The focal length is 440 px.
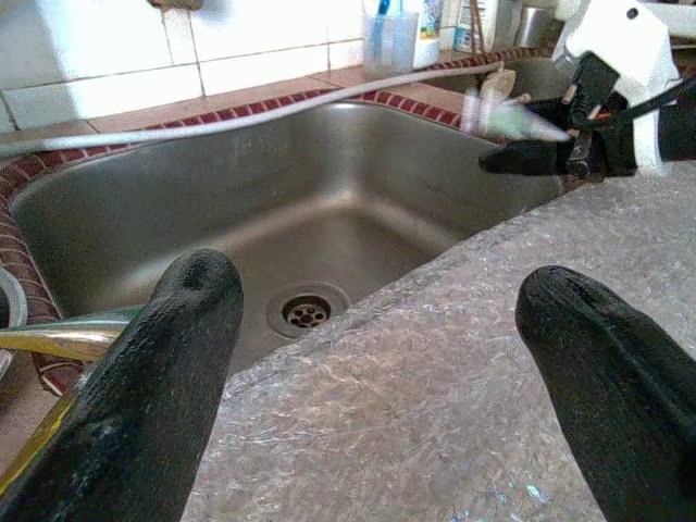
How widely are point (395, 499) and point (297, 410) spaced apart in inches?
1.69

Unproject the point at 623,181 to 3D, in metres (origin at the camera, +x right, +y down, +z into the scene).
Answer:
(0.188, -0.054, 0.303)

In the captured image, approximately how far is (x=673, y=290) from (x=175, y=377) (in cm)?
22.6

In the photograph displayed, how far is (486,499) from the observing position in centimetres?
13.0

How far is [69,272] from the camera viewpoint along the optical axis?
37.9 cm

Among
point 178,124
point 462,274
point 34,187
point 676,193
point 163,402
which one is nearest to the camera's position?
point 163,402

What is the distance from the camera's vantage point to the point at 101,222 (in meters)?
0.407

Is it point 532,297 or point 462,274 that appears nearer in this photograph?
point 532,297

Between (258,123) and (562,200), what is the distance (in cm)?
32.5

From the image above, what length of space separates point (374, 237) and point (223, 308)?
1.532 ft

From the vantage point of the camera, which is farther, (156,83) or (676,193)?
(156,83)

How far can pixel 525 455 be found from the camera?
14.0 cm

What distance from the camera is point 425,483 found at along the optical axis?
133 mm

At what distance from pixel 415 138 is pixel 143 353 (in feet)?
1.573

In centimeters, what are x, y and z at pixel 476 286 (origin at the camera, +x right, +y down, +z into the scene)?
(5.7, 1.2, 20.2)

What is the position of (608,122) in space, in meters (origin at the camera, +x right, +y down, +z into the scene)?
(0.150, -0.080, 0.255)

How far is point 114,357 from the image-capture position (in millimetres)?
64

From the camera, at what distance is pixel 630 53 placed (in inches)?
9.09

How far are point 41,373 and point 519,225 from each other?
0.239 metres

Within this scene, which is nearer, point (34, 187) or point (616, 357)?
point (616, 357)

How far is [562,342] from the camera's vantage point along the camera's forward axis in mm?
84

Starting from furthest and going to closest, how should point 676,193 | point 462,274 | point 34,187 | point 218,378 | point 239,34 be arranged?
1. point 239,34
2. point 34,187
3. point 676,193
4. point 462,274
5. point 218,378

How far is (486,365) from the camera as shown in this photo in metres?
0.167
